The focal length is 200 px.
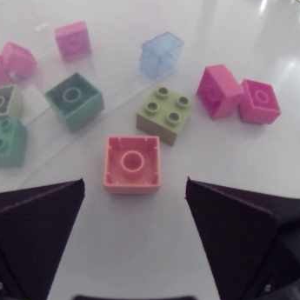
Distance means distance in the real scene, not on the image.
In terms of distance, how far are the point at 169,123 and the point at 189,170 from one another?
1.43 inches

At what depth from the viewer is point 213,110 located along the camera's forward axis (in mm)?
147

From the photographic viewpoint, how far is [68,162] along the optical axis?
131 mm

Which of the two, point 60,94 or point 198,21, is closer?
point 60,94

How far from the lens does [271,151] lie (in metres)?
0.146

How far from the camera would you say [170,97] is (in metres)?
0.135

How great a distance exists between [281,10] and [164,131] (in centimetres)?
48.8

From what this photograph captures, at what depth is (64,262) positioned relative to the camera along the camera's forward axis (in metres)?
0.103

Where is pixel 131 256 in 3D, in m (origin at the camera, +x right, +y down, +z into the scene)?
(-0.010, 0.067, 0.109)

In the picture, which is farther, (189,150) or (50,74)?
(50,74)

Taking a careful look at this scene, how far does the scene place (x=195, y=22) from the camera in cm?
21.8

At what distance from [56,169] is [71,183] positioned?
50mm

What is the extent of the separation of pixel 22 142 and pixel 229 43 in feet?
0.801

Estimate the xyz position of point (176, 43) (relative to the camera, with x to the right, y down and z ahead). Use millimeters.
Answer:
(24, -87, 146)

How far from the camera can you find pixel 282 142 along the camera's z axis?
5.93 inches

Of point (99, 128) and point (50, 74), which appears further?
point (50, 74)

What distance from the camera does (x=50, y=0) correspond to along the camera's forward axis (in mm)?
247
